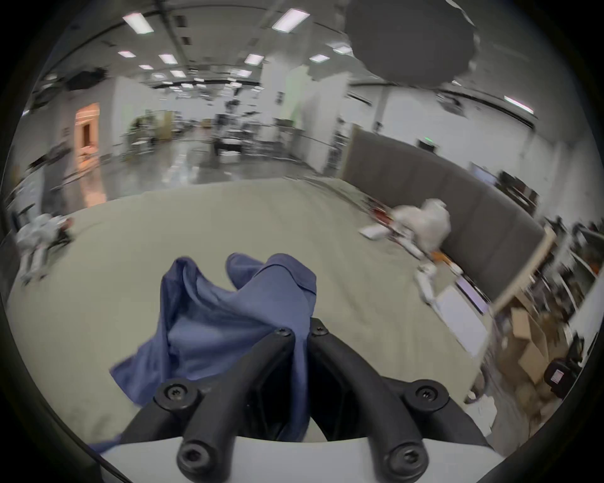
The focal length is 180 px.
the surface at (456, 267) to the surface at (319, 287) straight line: 0.577 m
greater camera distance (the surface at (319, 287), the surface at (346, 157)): the surface at (346, 157)
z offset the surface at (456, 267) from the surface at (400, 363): 0.267 m
